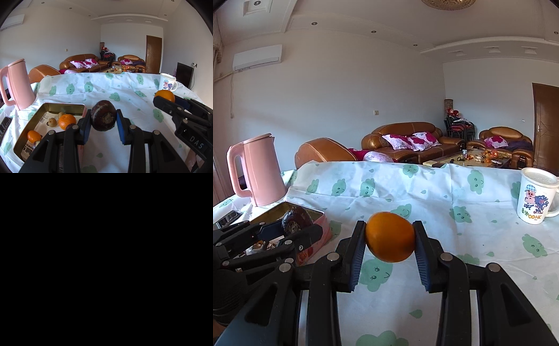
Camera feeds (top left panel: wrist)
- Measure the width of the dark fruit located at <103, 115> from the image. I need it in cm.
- 3.3 cm
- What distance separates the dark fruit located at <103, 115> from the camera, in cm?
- 9.8 cm
